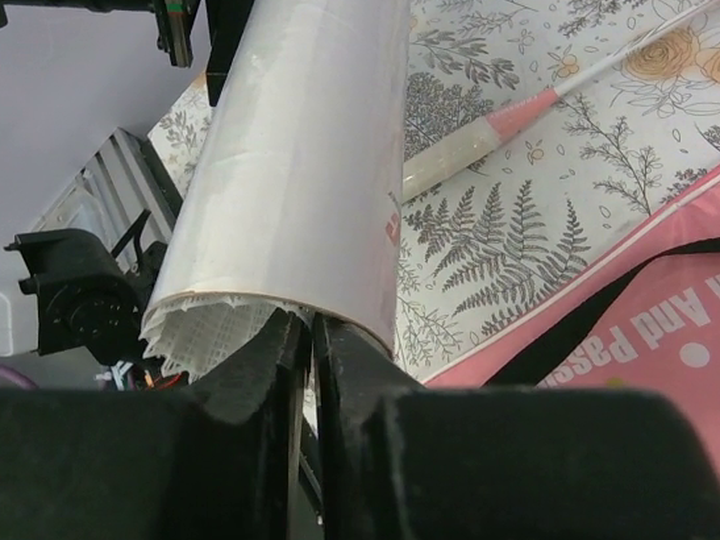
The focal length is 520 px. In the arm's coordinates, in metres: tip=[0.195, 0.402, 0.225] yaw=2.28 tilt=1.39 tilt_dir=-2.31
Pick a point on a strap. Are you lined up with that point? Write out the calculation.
Strap: at (533, 364)
Where the gripper would land if lowered straight down: (305, 305)
Gap right in the image: about 0.026 m
Gap up in the image: about 0.016 m (measured in the arm's xy plane; from this camera angle, the point appears below the landing spot)
Image right, in the arm's axes = (cos(yaw), sin(yaw)) = (cos(2.28), sin(2.28)) = (-0.651, 0.759)
Image up, in the arm's axes = (-sin(yaw), cos(yaw)) = (-0.759, -0.651)
Move = gap right * image right + gap up * image up = 0.026 * (-0.651, 0.759) + 0.016 * (-0.759, -0.651) = (-0.029, 0.009) m
New position = tip + move = (0.195, 0.402) + (-0.029, 0.009) = (0.166, 0.411) m
Distance to move = sqrt((-0.029)^2 + 0.009^2) = 0.030 m
Lined up (within 0.02 m)? 0.030 >= 0.02, so no
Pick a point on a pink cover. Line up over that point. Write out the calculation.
Pink cover: at (658, 339)
Where the gripper would land if lowered straight down: (305, 305)
Gap right in the image: about 0.086 m
Gap up in the image: about 0.022 m (measured in the arm's xy plane; from this camera angle, the point appears below the landing spot)
Image right, in the arm's axes = (cos(yaw), sin(yaw)) = (cos(2.28), sin(2.28)) = (-0.651, 0.759)
Image up, in the arm's axes = (-sin(yaw), cos(yaw)) = (-0.759, -0.651)
Move = gap right * image right + gap up * image up = 0.086 * (-0.651, 0.759) + 0.022 * (-0.759, -0.651) = (-0.073, 0.051) m
New position = tip + move = (0.195, 0.402) + (-0.073, 0.051) = (0.122, 0.453) m
Distance to move = sqrt((-0.073)^2 + 0.051^2) = 0.089 m
Lined up already (within 0.02 m)? 0.089 >= 0.02, so no
